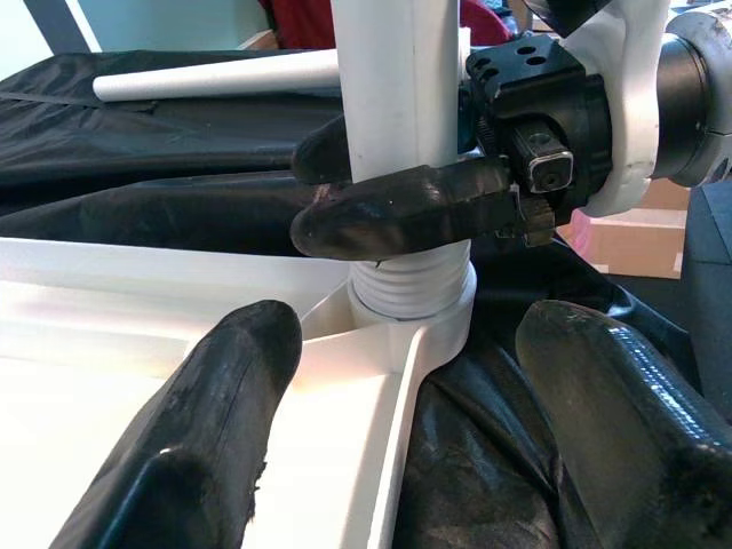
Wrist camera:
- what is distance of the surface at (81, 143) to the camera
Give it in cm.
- 37.2cm
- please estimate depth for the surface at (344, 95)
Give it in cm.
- 14.4cm
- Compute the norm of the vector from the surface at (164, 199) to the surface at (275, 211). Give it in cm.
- 7.1cm
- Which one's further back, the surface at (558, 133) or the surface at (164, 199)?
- the surface at (164, 199)
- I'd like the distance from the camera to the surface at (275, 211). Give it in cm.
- 24.5cm
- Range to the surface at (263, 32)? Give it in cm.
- 111.3cm
